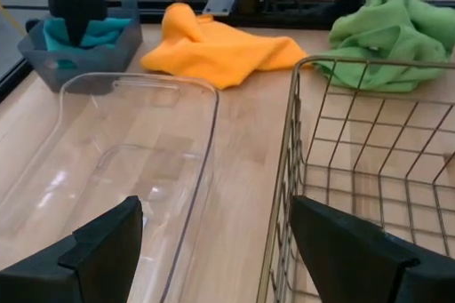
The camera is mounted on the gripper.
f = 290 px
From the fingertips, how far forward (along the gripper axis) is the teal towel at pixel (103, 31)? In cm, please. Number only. 40.6
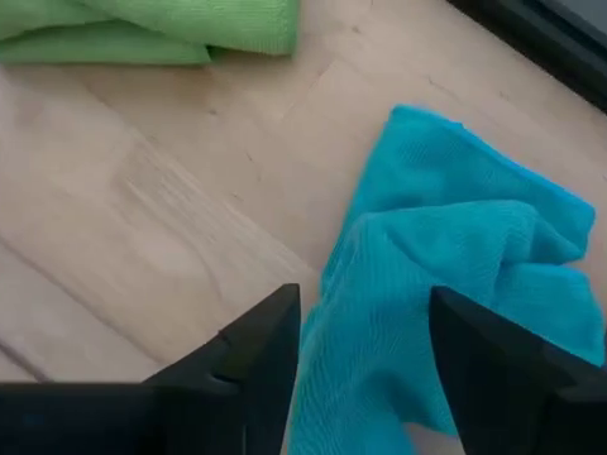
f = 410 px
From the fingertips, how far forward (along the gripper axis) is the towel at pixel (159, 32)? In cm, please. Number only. 11.6
